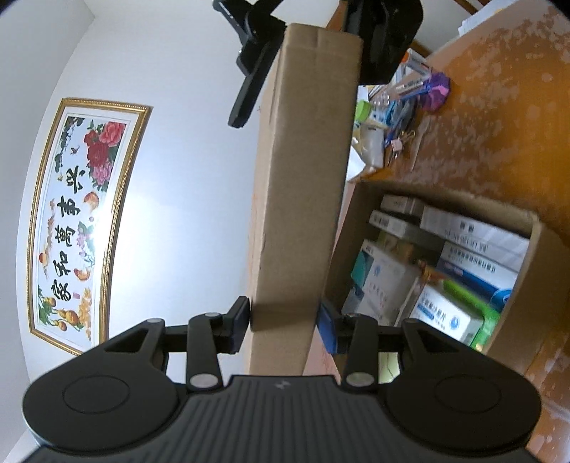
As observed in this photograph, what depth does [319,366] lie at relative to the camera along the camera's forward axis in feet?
1.70

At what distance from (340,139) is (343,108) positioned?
12mm

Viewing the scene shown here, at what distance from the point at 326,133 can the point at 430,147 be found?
349mm

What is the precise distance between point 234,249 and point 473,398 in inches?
46.83

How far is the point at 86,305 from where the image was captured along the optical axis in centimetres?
108.7

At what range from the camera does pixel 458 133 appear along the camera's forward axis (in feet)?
0.94

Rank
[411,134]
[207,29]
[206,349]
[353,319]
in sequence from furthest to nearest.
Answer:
[207,29] → [411,134] → [353,319] → [206,349]

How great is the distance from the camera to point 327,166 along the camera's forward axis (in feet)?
0.32

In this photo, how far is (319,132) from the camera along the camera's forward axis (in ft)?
0.30

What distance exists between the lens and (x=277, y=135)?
9.2 cm

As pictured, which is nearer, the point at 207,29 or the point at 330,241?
the point at 330,241

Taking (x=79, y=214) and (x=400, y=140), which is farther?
(x=79, y=214)

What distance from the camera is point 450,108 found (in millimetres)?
304

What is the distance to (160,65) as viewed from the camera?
1.01 m

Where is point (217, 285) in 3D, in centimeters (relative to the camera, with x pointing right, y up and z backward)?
(-30.6, -21.9, -120.6)

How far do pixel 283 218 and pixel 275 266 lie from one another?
0.02 meters

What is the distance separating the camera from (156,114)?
3.462ft

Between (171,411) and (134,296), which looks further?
(134,296)

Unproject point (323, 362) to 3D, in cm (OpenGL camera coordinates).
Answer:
(8.4, -25.8, -51.0)

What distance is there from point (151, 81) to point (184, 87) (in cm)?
18.1

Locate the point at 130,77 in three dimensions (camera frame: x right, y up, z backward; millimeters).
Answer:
(-772, 815, -991)

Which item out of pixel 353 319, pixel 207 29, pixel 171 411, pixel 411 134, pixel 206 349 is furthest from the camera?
pixel 207 29

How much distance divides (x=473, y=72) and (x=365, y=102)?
0.841 feet
